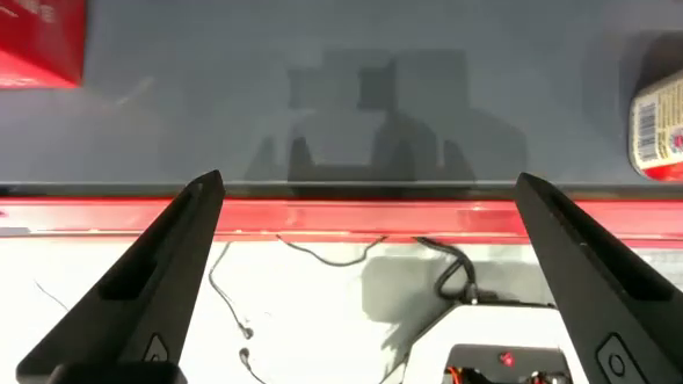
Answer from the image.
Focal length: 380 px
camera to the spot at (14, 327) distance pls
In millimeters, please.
Approx. 1109 millimeters.

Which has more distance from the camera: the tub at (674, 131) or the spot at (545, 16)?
The spot at (545, 16).

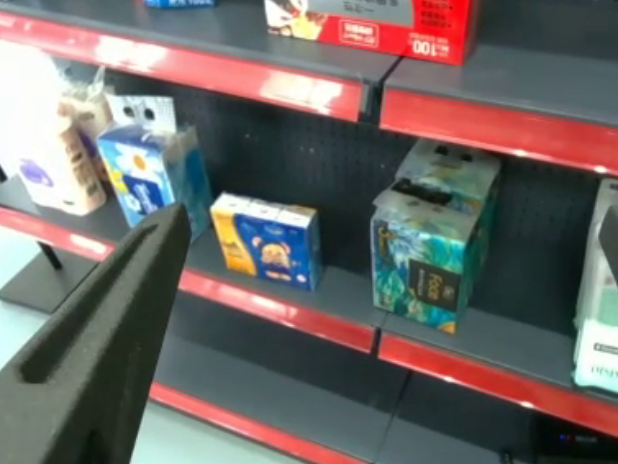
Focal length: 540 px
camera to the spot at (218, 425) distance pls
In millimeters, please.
Approx. 1185 millimeters.

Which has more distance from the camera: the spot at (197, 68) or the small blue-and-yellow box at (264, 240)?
The small blue-and-yellow box at (264, 240).

